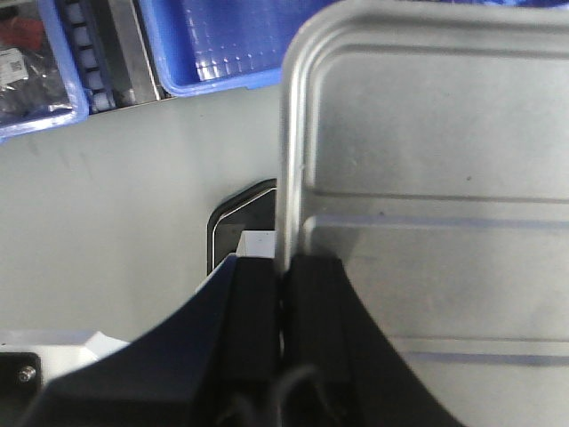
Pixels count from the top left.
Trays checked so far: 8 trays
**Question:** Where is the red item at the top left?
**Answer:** The red item is in the bin at the top left.

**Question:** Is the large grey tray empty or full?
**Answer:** It looks empty.

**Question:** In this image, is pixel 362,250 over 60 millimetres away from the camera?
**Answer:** yes

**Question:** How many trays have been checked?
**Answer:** 8 trays have been checked so far.

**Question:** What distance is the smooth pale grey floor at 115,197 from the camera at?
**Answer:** 1028 millimetres

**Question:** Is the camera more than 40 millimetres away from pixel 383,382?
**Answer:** yes

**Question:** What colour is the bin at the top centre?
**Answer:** The bin at the top centre is blue.

